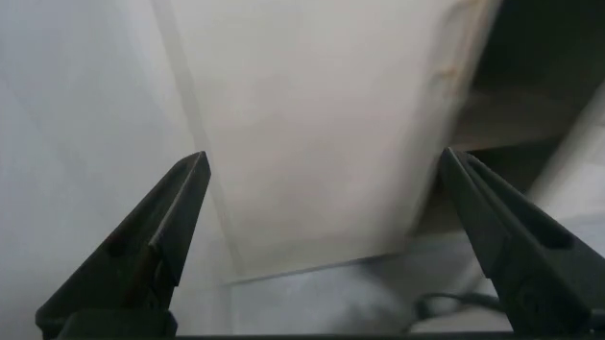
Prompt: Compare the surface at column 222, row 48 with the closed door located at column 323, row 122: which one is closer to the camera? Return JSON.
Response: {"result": "surface at column 222, row 48"}

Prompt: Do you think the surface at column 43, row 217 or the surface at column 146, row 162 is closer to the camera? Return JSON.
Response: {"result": "surface at column 43, row 217"}

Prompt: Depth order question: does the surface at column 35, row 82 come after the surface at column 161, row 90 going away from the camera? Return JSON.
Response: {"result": false}

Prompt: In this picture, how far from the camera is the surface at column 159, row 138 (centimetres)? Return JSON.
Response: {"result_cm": 34.3}

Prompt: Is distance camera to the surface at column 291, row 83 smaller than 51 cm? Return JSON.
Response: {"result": true}

